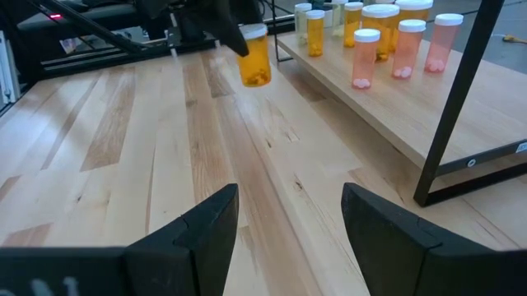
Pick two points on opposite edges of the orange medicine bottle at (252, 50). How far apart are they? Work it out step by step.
Real span ≈ 7.8 cm
Edges: (251, 23), (255, 87)
Span in pixels = sqrt((255 - 251)^2 + (87 - 23)^2) = 64 px
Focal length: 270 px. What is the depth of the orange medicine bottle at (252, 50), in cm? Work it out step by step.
Depth = focal length * real span / span in pixels = 270 * 7.8 / 64 = 32.9 cm
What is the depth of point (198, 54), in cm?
63.1
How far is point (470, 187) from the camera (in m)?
0.236
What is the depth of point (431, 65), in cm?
32.5
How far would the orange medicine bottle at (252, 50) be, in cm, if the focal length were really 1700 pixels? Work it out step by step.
Depth = focal length * real span / span in pixels = 1700 * 7.8 / 64 = 207.2 cm
